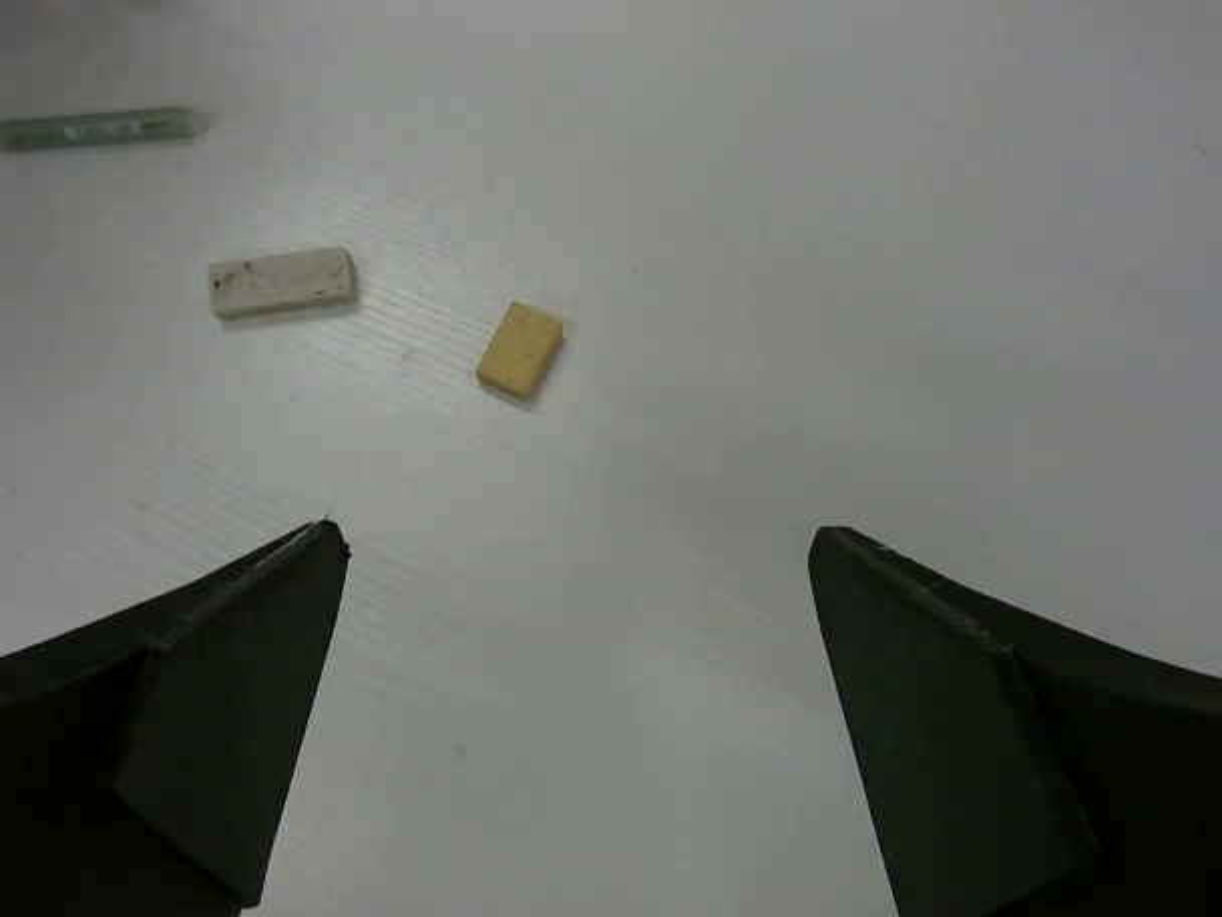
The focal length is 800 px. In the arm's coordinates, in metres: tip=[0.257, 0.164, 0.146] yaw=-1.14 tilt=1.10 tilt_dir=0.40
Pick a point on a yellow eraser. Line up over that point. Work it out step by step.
Yellow eraser: pixel (523, 348)
Where the gripper would land: (558, 585)
Offset right in the picture ~ -0.013 m
Offset up in the picture ~ 0.087 m
Picture right, in the arm's axes = (cos(yaw), sin(yaw)) = (cos(-1.14), sin(-1.14)) = (0.418, -0.909)
Picture up, in the arm's axes = (-sin(yaw), cos(yaw)) = (0.909, 0.418)
Move = offset right * picture right + offset up * picture up = -0.013 * (0.418, -0.909) + 0.087 * (0.909, 0.418) = (0.074, 0.048) m
Goal = tip + move = (0.257, 0.164) + (0.074, 0.048) = (0.331, 0.212) m
Length of the move = sqrt(0.074**2 + 0.048**2) = 0.088 m
Lined up before the move (within 0.02 m)? 0.088 >= 0.02, so no
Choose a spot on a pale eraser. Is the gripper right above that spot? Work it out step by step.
Pale eraser: pixel (312, 278)
Where the gripper would land: (558, 585)
Offset right in the picture ~ -0.095 m
Offset up in the picture ~ 0.115 m
Picture right, in the arm's axes = (cos(yaw), sin(yaw)) = (cos(-1.14), sin(-1.14)) = (0.418, -0.909)
Picture up, in the arm's axes = (-sin(yaw), cos(yaw)) = (0.909, 0.418)
Move = offset right * picture right + offset up * picture up = -0.095 * (0.418, -0.909) + 0.115 * (0.909, 0.418) = (0.065, 0.134) m
Goal = tip + move = (0.257, 0.164) + (0.065, 0.134) = (0.322, 0.298) m
Length of the move = sqrt(0.065**2 + 0.134**2) = 0.149 m
Lined up (within 0.02 m)? 0.149 >= 0.02, so no
